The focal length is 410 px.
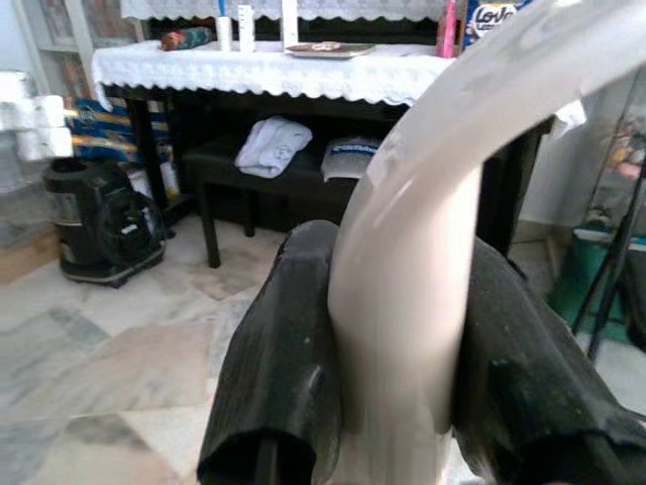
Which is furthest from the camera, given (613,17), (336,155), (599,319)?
(336,155)

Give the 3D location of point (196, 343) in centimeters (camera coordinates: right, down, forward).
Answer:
(-33.6, 28.9, 109.3)

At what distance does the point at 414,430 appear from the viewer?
0.223 feet

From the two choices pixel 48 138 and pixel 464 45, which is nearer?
pixel 464 45

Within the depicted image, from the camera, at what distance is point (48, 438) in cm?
87.4

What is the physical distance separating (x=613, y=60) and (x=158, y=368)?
1.12m

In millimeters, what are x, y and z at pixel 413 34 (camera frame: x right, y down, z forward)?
(247, -538, 1104)

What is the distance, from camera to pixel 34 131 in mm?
1220

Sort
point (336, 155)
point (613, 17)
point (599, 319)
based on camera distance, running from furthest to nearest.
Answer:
point (336, 155)
point (599, 319)
point (613, 17)

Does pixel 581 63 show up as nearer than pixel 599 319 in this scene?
Yes

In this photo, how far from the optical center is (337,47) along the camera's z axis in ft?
3.35

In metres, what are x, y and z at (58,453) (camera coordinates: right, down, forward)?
(-0.546, 0.453, 0.849)

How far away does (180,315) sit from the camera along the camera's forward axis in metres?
1.19

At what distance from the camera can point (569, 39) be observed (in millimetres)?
62

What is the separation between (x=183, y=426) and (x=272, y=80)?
33.09 inches

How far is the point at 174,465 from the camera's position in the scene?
827 mm

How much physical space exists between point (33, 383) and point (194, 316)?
39.8 centimetres

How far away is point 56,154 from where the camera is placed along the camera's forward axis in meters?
1.21

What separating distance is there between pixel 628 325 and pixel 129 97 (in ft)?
4.43

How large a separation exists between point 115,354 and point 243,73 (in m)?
0.80

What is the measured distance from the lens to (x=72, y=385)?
978 millimetres

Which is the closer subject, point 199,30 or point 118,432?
point 118,432

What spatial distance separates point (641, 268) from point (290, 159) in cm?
80.4
